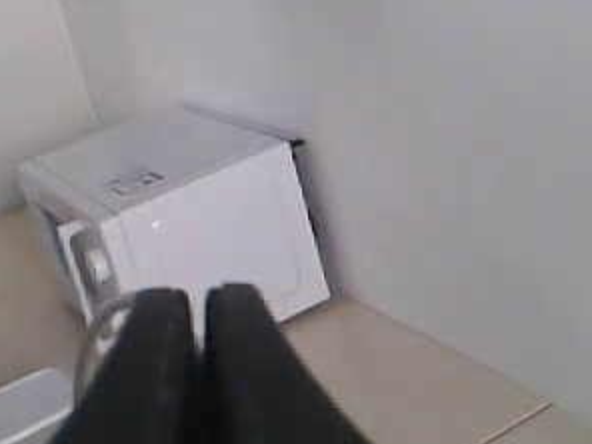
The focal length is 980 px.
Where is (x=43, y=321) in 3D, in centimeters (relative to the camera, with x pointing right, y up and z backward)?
(-41.0, -16.2, -160.3)

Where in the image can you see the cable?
(101, 319)

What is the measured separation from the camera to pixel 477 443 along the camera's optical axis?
1.104 meters

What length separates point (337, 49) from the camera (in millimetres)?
1168

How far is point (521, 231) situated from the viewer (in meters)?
1.025

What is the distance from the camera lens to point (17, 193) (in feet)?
6.878

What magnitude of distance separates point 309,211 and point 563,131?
542 mm

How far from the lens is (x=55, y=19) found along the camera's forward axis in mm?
2028

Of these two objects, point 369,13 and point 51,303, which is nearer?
point 369,13

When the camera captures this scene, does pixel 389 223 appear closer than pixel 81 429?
No

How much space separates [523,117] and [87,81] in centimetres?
131.7

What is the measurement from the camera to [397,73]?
1.083m

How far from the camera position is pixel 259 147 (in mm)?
1338

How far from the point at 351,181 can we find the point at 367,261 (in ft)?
0.388

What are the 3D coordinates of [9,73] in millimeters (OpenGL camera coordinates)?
(-605, 310, -2017)

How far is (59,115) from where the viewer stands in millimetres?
2093

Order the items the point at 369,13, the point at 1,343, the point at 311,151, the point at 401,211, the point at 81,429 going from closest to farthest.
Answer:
the point at 81,429, the point at 369,13, the point at 401,211, the point at 311,151, the point at 1,343

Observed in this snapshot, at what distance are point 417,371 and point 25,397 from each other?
0.495 meters
